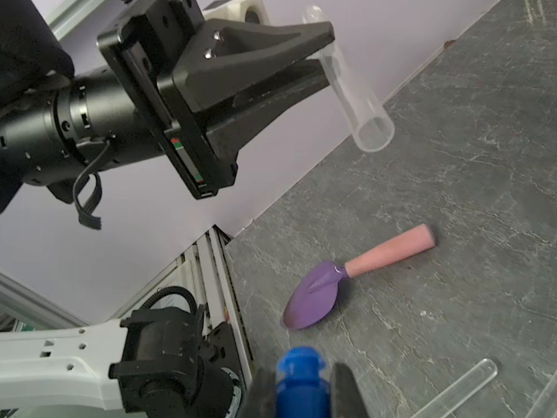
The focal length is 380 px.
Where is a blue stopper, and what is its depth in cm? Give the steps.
Location: (302, 405)
Endpoints: (277, 401), (329, 400)
Span in pixels = sqrt((329 - 277)^2 + (401 - 400)^2) = 52 px
Real span ≈ 1.2 cm
Distance from the camera = focal length * real span / span in pixels = 380 * 1.2 / 52 = 8.8 cm
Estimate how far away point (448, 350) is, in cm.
34.7
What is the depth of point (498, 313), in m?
0.342
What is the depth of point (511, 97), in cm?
49.4
